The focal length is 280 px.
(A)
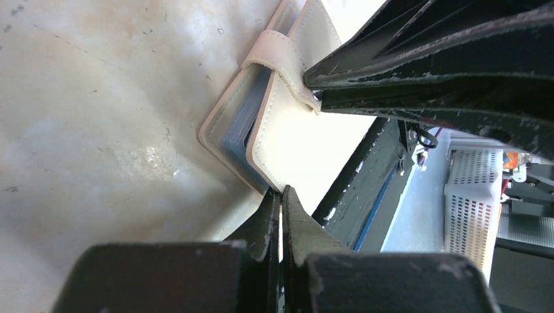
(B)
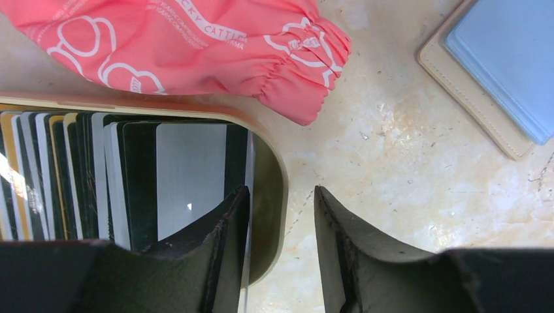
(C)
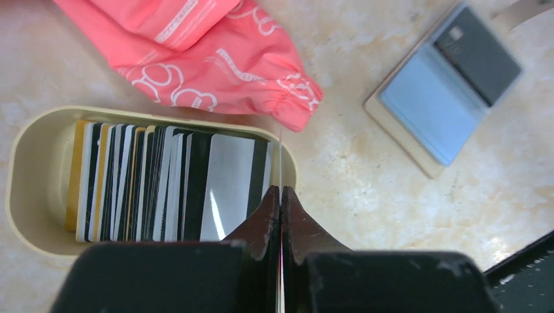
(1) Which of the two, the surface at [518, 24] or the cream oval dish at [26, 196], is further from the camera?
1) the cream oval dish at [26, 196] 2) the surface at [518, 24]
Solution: 2
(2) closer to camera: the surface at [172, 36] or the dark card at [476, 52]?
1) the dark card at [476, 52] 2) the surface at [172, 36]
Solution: 2
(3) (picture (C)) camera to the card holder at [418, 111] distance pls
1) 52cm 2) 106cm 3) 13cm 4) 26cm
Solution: 4
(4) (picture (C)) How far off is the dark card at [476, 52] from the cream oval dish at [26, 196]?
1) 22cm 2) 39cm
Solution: 2
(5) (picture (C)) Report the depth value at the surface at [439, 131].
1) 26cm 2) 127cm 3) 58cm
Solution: 1
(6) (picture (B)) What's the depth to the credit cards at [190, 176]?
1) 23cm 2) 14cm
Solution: 2
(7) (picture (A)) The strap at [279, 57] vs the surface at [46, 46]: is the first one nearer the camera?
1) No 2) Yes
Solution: 1
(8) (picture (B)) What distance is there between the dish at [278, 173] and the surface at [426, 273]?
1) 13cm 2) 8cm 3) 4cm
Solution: 1
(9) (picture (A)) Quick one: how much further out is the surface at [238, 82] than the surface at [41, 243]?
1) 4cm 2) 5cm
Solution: 2
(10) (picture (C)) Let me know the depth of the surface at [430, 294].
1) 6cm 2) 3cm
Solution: 2
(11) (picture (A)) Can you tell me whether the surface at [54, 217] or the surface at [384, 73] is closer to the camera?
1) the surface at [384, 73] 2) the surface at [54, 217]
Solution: 2
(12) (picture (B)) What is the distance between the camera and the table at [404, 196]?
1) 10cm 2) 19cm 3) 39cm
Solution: 2
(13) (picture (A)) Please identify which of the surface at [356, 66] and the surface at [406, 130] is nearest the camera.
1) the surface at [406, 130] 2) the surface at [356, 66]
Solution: 2
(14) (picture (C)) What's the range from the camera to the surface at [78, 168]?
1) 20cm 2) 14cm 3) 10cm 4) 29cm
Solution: 1
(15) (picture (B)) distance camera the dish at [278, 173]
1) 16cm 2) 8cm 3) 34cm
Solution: 1
